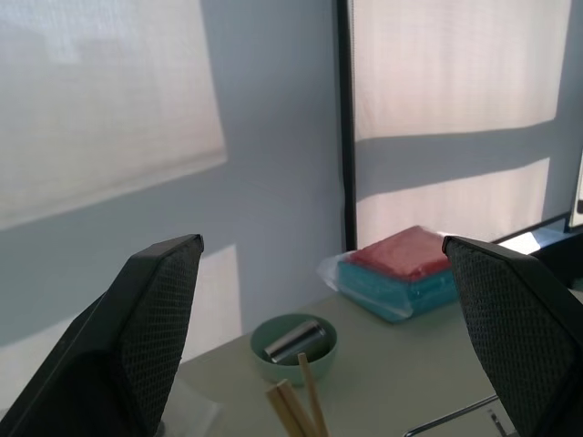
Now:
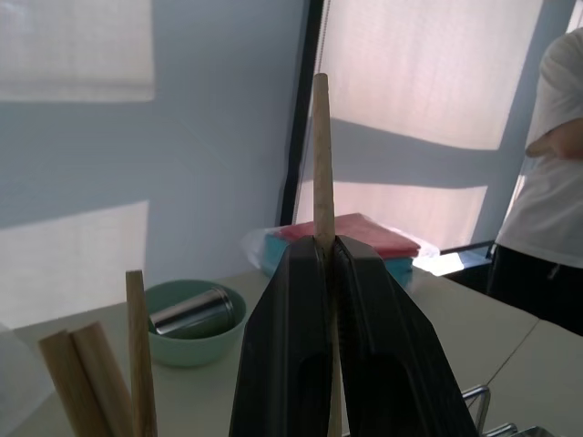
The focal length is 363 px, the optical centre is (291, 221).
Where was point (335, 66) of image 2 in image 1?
[371, 92]
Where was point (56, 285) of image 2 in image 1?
hidden
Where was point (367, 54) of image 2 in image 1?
[399, 71]
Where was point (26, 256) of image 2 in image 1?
hidden
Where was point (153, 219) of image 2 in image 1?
[241, 261]
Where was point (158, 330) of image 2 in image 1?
[274, 360]
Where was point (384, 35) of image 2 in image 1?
[412, 49]
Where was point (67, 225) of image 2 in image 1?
hidden
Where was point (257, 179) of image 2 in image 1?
[319, 207]
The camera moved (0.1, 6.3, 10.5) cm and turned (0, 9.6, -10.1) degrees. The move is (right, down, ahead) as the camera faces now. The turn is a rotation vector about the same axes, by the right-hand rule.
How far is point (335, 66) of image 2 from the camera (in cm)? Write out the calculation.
Same point in image 1: (371, 92)
Lens distortion: small
Corrected for the turn = (371, 92) rotated by (0, -9.6, 10.1) degrees = (330, 106)
Disparity in y = 106 - 66 = 40 px
Pixels from centre = 106 - 221 = -115 px
Depth = (focal length * move down - pixels from centre * move ahead) / disparity = (363 * 6.3 - (-115) * 10.5) / 40 = (2286.9 - (-1207.5)) / 40 = 3494.4 / 40 = 87.4 cm
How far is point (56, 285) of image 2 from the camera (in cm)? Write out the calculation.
Same point in image 1: hidden, so can't triangulate
Depth by eye ≈ 62.2 cm
